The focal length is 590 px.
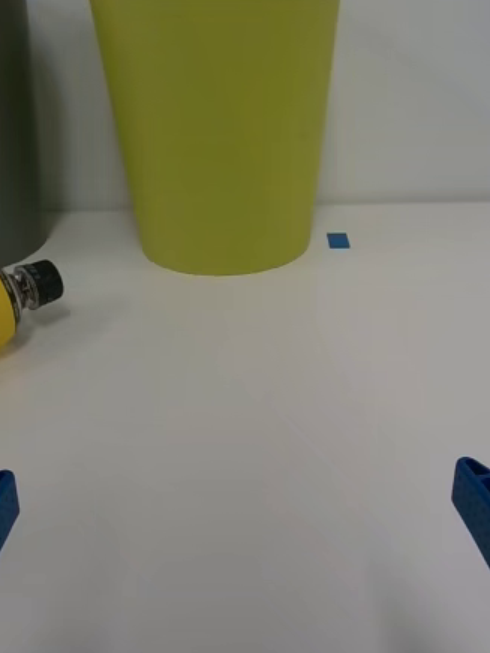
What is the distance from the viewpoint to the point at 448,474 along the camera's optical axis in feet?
0.942

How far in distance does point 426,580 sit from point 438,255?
33.8cm

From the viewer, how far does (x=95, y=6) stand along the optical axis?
40.8cm

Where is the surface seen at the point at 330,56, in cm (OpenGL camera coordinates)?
(6.5, 20.8, -44.5)

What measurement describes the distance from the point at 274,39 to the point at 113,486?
0.307 m

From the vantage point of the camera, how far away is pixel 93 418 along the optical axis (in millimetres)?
330

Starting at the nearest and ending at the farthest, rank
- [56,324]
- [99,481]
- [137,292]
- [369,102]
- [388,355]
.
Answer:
[99,481]
[388,355]
[56,324]
[137,292]
[369,102]

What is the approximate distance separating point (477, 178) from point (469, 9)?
169 millimetres

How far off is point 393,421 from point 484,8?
44.3 cm

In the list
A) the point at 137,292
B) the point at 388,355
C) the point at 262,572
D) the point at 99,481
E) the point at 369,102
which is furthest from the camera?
the point at 369,102

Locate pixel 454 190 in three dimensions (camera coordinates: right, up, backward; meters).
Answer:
(0.229, 0.148, -0.640)

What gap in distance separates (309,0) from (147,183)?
0.178 metres

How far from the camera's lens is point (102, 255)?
21.04 inches

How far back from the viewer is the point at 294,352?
0.385 metres

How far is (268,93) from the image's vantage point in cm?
41.4

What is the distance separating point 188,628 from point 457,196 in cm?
55.5

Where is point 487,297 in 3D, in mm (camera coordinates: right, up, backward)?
(184, 22, -446)

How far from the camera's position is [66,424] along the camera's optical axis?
32.5 centimetres

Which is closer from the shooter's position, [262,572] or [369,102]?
[262,572]

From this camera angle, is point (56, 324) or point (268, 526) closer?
point (268, 526)

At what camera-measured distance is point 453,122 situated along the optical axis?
0.602 m

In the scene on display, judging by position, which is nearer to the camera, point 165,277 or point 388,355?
point 388,355

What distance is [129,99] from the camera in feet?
1.401
